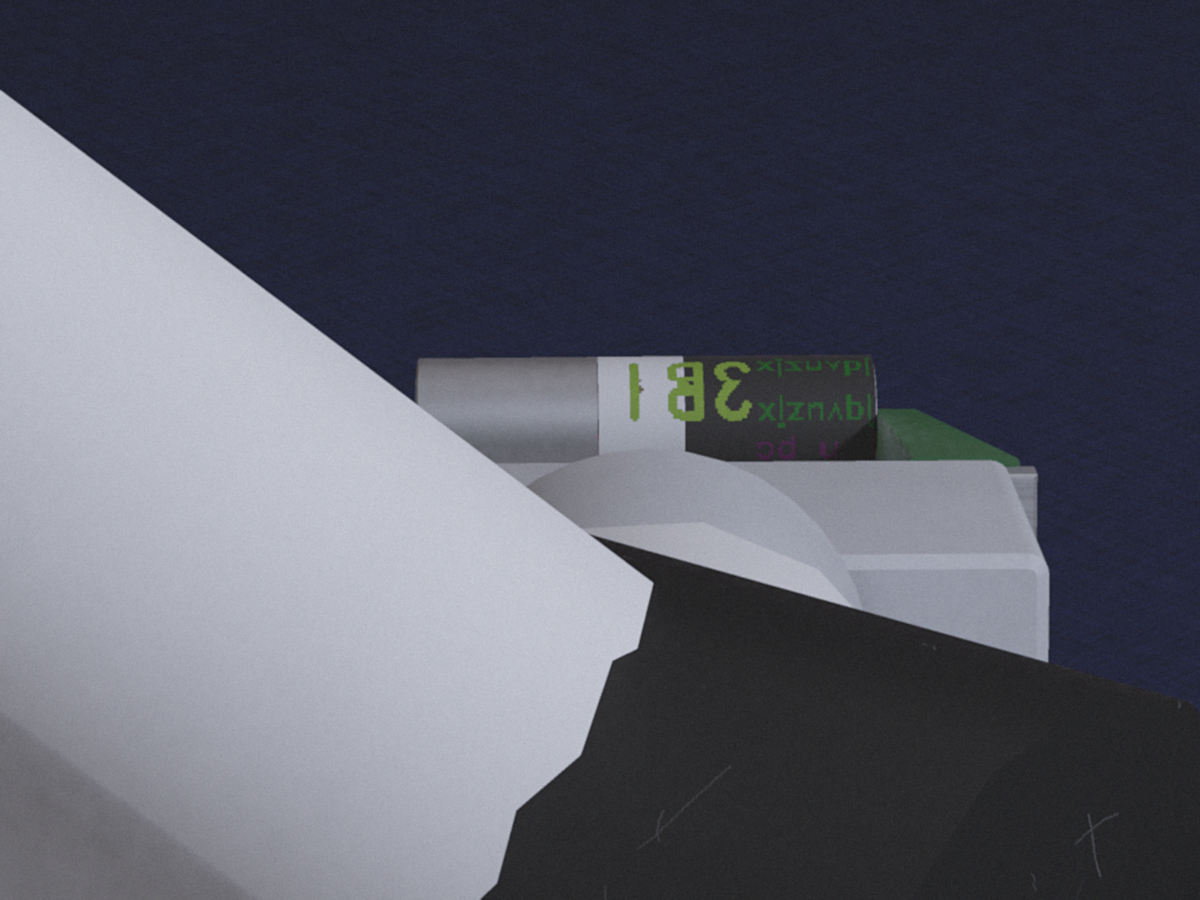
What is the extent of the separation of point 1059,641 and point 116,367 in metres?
1.94

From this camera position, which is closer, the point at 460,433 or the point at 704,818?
the point at 704,818

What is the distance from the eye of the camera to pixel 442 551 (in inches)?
16.83

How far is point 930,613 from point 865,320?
7.059 feet

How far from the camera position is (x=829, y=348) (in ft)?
8.84

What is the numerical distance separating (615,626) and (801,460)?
0.29 m

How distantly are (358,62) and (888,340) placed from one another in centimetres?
60.8

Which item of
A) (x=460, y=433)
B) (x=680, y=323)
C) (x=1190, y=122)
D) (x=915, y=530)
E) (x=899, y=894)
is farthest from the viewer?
(x=1190, y=122)

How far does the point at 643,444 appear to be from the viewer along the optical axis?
0.73 metres

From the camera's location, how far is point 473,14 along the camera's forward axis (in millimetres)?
3264

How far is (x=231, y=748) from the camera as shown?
418mm

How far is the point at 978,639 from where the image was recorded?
23.00 inches

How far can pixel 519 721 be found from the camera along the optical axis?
42.3 cm

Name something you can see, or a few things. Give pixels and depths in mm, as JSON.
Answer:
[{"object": "battery", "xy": [657, 406], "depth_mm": 726}]

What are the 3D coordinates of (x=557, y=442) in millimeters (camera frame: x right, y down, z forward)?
(-6, -1, 726)

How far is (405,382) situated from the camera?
2.67 meters

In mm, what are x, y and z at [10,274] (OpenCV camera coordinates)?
(-51, -15, 418)

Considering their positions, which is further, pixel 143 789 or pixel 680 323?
pixel 680 323
